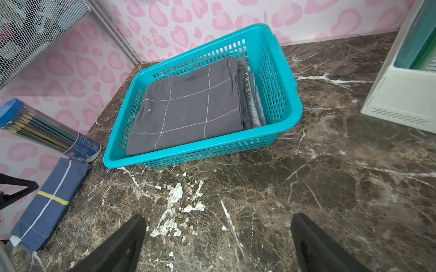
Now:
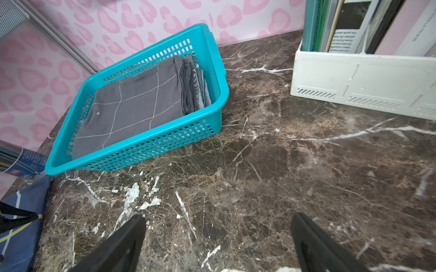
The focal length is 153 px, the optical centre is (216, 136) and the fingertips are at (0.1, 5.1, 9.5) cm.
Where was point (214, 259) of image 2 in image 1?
out of view
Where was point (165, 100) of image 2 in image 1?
[219, 106]
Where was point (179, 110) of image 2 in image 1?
[237, 120]
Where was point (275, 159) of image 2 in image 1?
[339, 187]
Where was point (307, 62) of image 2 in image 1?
[402, 81]
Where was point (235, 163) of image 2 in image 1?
[289, 182]
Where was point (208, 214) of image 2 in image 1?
[258, 233]
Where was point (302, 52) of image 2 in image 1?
[396, 69]
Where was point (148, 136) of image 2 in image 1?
[206, 146]
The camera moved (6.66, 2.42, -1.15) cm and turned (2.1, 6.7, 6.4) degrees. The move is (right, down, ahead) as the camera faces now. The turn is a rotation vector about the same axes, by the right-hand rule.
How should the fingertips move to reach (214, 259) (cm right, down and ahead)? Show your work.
Same point in image 1: out of view, so can't triangulate
Estimated depth ≈ 22.3 cm
Right of the camera ≈ -0.3 cm
Down from the camera ≈ 16.8 cm
From the fingertips = (right, down, depth) - fingertips = (-0.3, 16.8, 22.3) - (0.1, 5.1, 9.5) = (-0.4, 11.7, 12.8) cm
Would the fingertips close on that exact spot? no
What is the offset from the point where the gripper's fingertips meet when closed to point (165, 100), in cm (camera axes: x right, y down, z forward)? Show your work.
Same point in image 1: (219, 106)
Lens distortion: small
Corrected for the turn = (219, 106) rotated by (-2.1, -6.7, -6.4) degrees = (198, 112)
Parallax in x = 198 - 165 = 33 px
Pixels from centre = 198 - 216 = -18 px
Depth = (focal length * move right - pixels from centre * move ahead) / parallax = (153 * 6.66 - (-18) * (-1.15)) / 33 = (1018.98 - 20.7) / 33 = 998.28 / 33 = 30.3 cm
Right of the camera ≈ -10.0 cm
Down from the camera ≈ -6.6 cm
From the fingertips = (right, down, depth) - fingertips = (-10.0, -6.6, 30.3) - (0.1, 5.1, 9.5) = (-10.1, -11.7, 20.8) cm
Would the fingertips close on that exact spot? no
